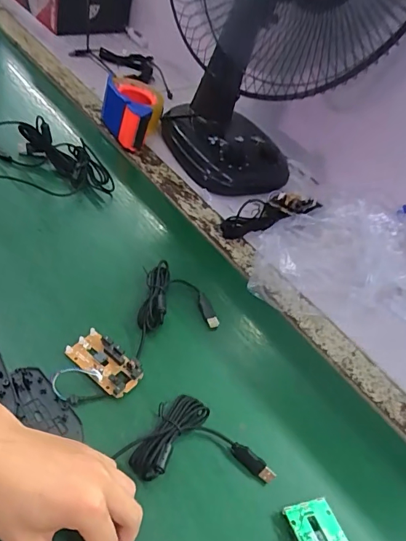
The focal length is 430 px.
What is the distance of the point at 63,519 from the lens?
25.0 centimetres

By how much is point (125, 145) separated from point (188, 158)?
0.358 ft

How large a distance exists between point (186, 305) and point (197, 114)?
15.68 inches

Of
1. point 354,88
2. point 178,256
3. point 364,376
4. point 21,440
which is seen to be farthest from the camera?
point 354,88

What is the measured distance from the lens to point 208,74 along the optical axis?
66.1 cm

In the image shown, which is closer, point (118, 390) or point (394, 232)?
point (118, 390)

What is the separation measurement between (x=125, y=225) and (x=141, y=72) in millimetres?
524

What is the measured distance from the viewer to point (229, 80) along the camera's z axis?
66.0cm

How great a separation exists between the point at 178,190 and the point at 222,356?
31.7 cm

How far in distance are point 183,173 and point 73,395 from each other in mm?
457

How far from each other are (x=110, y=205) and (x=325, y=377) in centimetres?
38.3

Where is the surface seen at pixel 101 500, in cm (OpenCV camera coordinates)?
(-6.9, 15.6, 26.4)

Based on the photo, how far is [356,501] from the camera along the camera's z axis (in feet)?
1.365

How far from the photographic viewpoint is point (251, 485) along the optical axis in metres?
0.394

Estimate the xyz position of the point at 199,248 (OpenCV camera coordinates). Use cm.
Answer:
(-0.8, -2.8, 61.7)

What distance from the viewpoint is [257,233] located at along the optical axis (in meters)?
0.648

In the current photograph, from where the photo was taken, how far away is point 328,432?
1.502 feet

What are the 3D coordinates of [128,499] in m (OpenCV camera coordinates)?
(-0.055, 0.171, 0.294)

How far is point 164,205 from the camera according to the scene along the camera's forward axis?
0.672 metres

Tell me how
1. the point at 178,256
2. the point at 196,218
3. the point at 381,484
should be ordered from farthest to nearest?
the point at 196,218 → the point at 178,256 → the point at 381,484

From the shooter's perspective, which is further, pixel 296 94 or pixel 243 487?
pixel 296 94

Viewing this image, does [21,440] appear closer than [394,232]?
Yes

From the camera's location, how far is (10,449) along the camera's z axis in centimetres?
26.2
